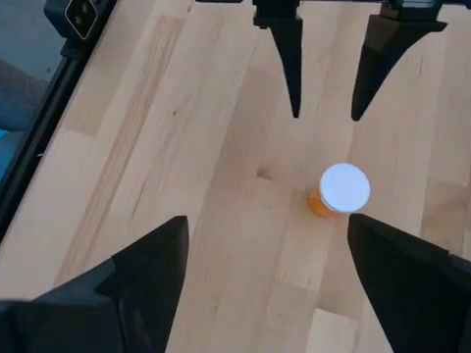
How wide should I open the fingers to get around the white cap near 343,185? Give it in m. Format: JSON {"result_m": 0.045}
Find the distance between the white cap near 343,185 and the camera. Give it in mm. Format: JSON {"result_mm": 288}
